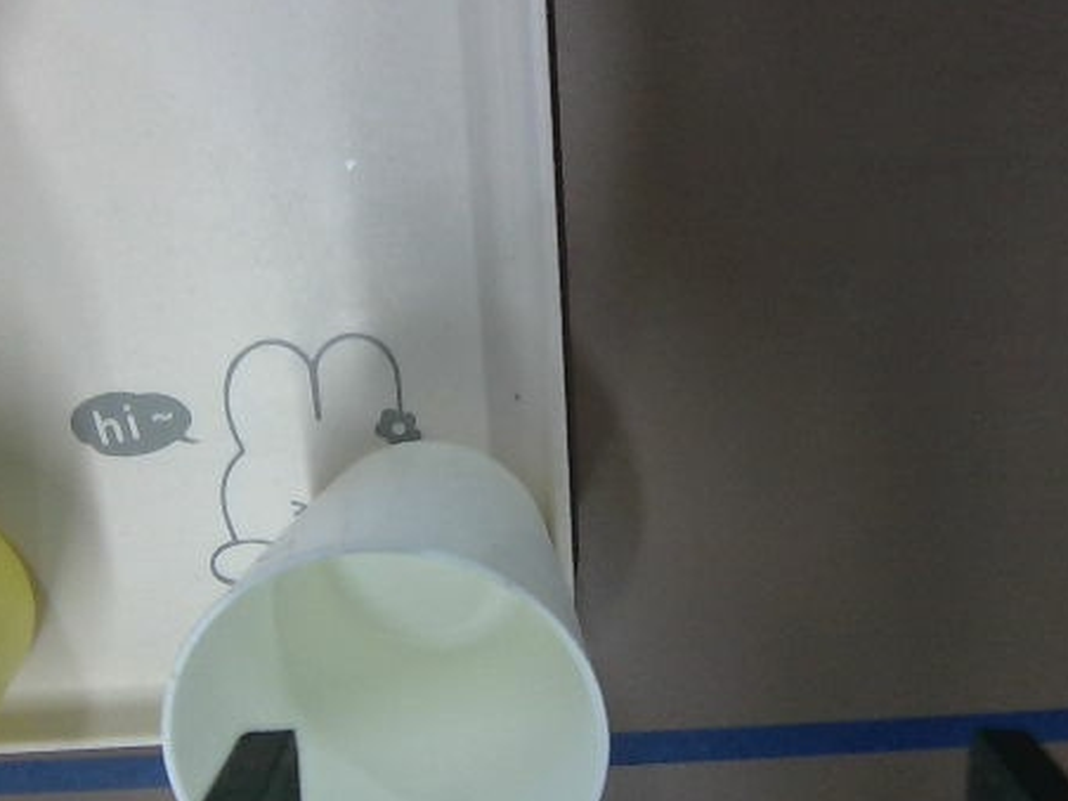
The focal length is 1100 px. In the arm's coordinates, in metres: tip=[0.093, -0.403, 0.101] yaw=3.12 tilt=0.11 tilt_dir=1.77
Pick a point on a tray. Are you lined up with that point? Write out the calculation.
Tray: pixel (199, 235)
Where the gripper would land: (600, 490)
Gap right in the picture ≈ -0.091 m
Gap up in the picture ≈ 0.066 m
Picture right, in the arm's axes = (cos(yaw), sin(yaw)) = (cos(3.12), sin(3.12)) = (-1.000, 0.022)
Picture up, in the arm's axes = (-sin(yaw), cos(yaw)) = (-0.022, -1.000)
Move = gap right · picture right + gap up · picture up = -0.091 · (-1.000, 0.022) + 0.066 · (-0.022, -1.000) = (0.090, -0.068) m
Target = tip + move = (0.093, -0.403) + (0.090, -0.068) = (0.183, -0.471) m
Distance to move = √(0.090² + (-0.068)²) = 0.113 m
Lined up (within 0.02 m)? 0.113 ≥ 0.02, so no
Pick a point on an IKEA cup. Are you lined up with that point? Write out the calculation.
IKEA cup: pixel (402, 632)
Where the gripper would land: (600, 490)
Gap right in the picture ≈ -0.051 m
Gap up in the picture ≈ -0.037 m
Picture right, in the arm's axes = (cos(yaw), sin(yaw)) = (cos(3.12), sin(3.12)) = (-1.000, 0.022)
Picture up, in the arm's axes = (-sin(yaw), cos(yaw)) = (-0.022, -1.000)
Move = gap right · picture right + gap up · picture up = -0.051 · (-1.000, 0.022) + (-0.037) · (-0.022, -1.000) = (0.052, 0.036) m
Target = tip + move = (0.093, -0.403) + (0.052, 0.036) = (0.145, -0.367) m
Distance to move = √(0.052² + 0.036²) = 0.063 m
Lined up (within 0.02 m)? 0.063 ≥ 0.02, so no
